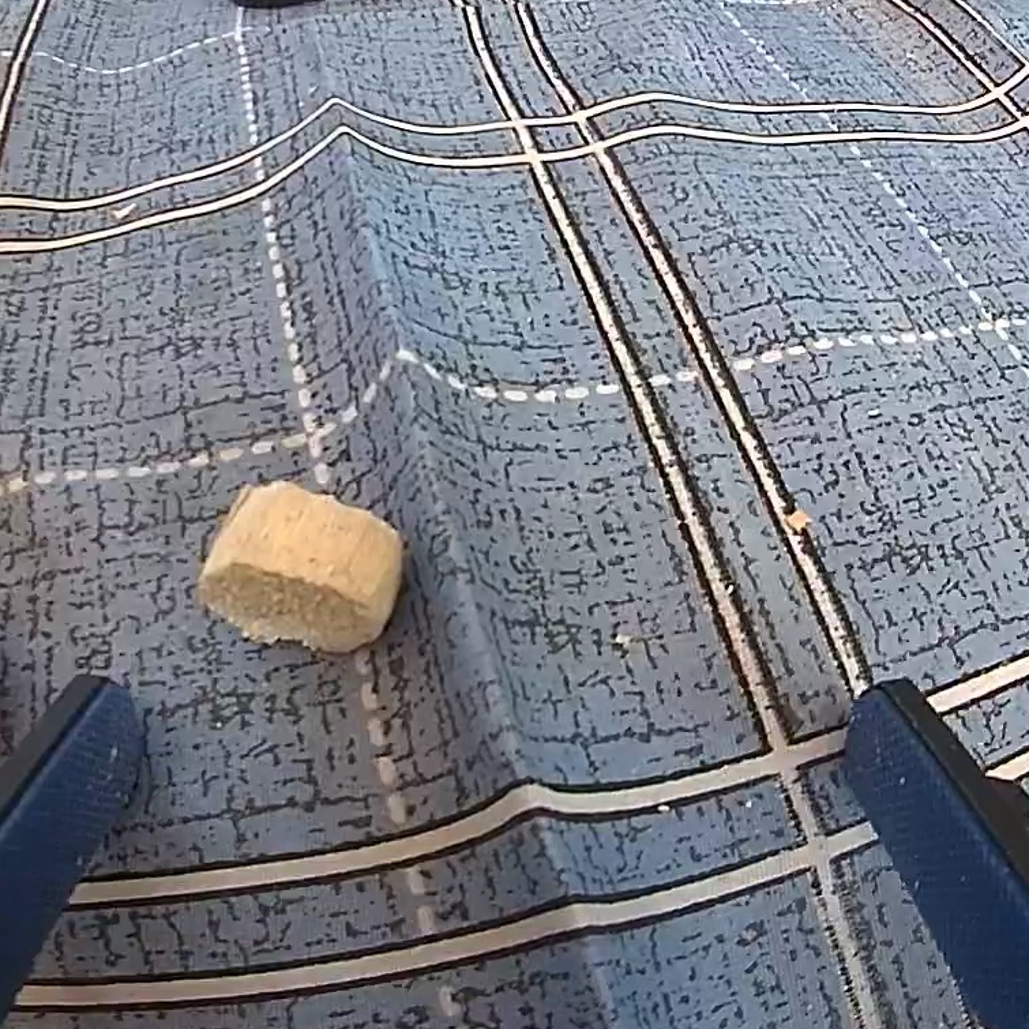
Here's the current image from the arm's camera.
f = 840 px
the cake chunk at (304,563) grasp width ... 1.0 inches
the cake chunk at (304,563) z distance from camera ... 4.0 inches
